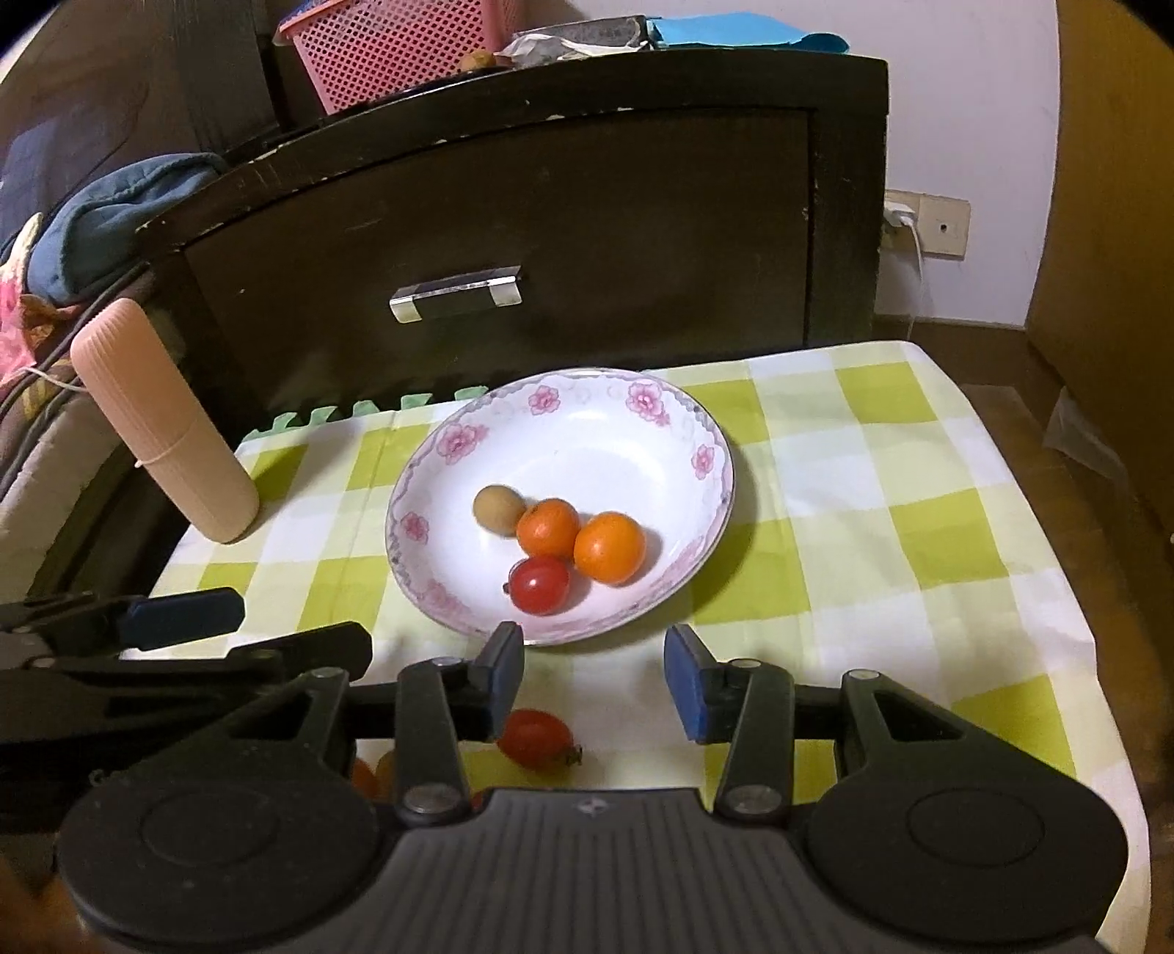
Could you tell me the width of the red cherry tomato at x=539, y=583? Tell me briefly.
About 2.9 cm.
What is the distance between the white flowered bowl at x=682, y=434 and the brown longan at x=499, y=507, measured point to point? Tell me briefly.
Straight line: 10.6 cm.
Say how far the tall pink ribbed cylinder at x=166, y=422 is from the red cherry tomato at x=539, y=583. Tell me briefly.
roughly 25.3 cm
